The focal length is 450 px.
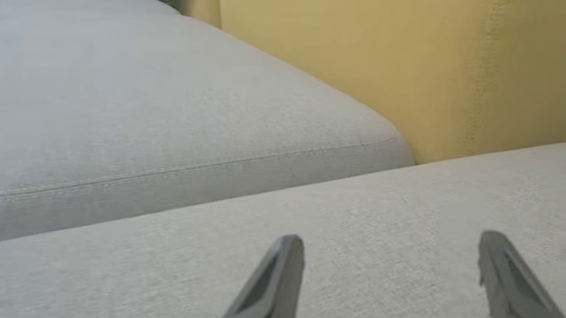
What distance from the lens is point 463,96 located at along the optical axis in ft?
1.957

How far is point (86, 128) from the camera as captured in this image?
0.533 metres

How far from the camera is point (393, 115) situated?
72.2 centimetres

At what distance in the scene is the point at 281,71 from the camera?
83.3 centimetres

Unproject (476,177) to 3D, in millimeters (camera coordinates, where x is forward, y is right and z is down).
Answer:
(381, 171, 15)

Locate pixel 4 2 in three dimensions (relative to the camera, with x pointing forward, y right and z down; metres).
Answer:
(1.643, -0.846, -0.478)

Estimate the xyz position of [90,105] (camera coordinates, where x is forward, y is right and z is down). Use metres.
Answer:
(0.586, -0.215, -0.059)

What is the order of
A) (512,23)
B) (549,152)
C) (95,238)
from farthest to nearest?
1. (512,23)
2. (549,152)
3. (95,238)

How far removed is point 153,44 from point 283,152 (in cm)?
49.8

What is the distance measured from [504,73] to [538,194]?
0.281 meters

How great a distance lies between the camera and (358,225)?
0.977 feet

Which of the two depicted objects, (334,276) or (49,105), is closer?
(334,276)

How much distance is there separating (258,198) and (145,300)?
0.136m

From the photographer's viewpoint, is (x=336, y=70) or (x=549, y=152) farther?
(x=336, y=70)

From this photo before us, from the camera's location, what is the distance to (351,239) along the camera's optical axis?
280 mm

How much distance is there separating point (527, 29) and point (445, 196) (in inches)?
13.59

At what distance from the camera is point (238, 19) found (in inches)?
53.82

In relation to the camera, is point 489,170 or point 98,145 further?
point 98,145

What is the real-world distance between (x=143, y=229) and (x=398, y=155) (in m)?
0.402

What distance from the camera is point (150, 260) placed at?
0.275 m

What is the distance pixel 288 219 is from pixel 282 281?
226 mm

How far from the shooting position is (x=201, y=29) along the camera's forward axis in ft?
4.088

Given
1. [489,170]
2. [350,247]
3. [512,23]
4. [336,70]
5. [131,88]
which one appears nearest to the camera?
[350,247]
